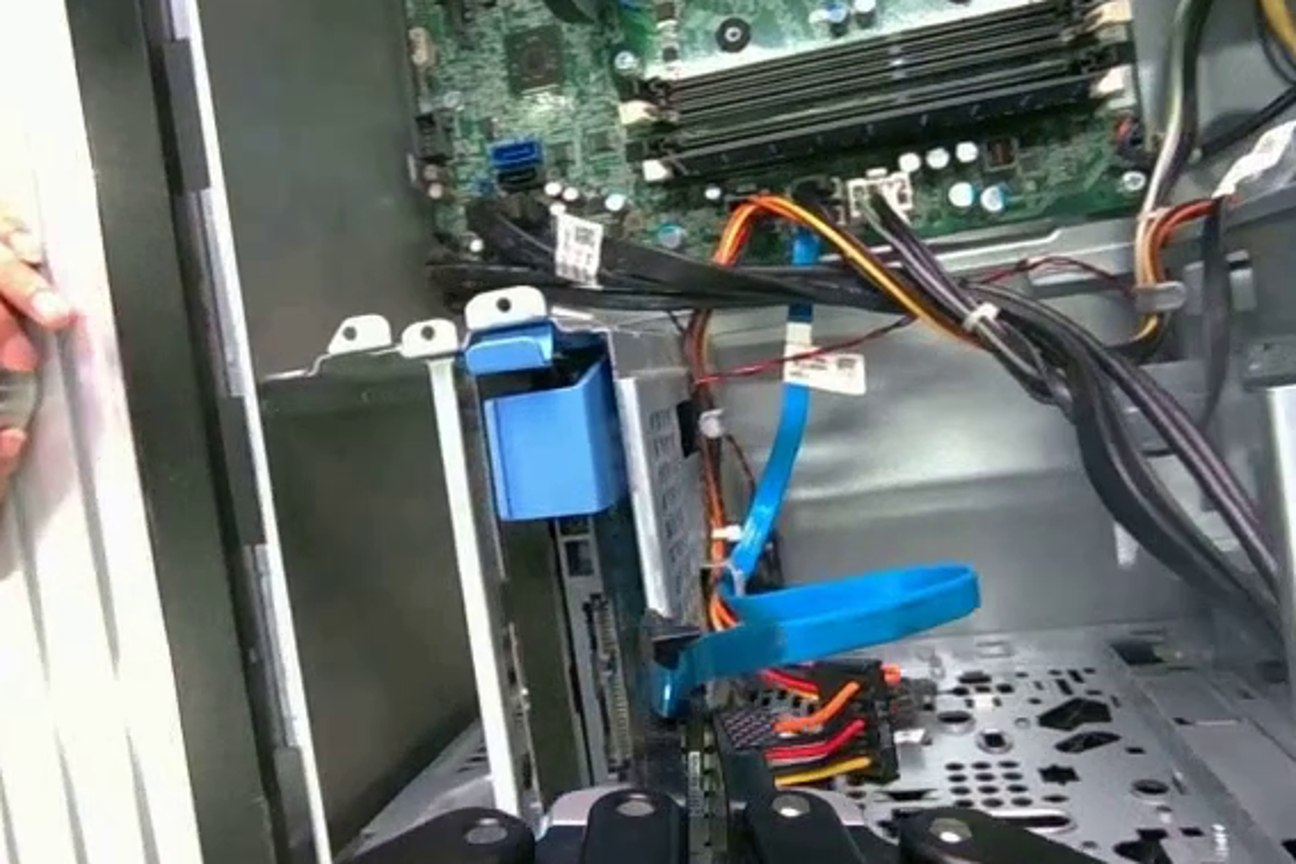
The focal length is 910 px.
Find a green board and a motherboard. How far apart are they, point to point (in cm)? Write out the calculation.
Green board: pixel (515, 74), depth ≈ 33.0 cm
Motherboard: pixel (668, 28), depth ≈ 31.7 cm
Gap in the image plane ≈ 5.7 cm
Depth gap = 33.0 - 31.7 = 1.3 cm
Distance = sqrt(gap in the image plane^2 + depth gap^2) = sqrt(5.7^2 + 1.3^2) = 5.8 cm
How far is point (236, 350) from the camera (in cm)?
19.2
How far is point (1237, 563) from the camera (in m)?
0.190
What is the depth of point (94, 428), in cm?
40.4
